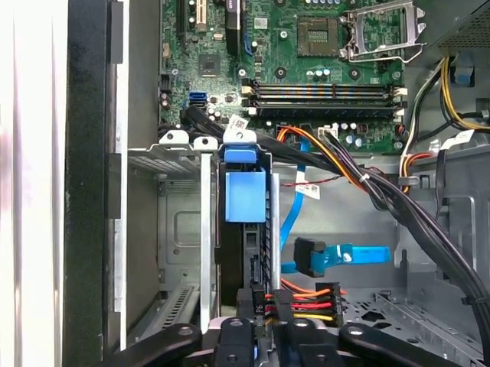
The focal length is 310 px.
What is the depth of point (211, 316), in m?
0.161
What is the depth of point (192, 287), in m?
0.293
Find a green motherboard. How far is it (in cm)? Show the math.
Pixel: (292, 41)
Endpoints: (164, 76), (402, 76)
Apparent span = 402 - 164 = 238 px
True span: about 23.8 cm
Distance = focal length * true span / apparent span = 310 * 23.8 / 238 = 31.0 cm
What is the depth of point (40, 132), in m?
0.317
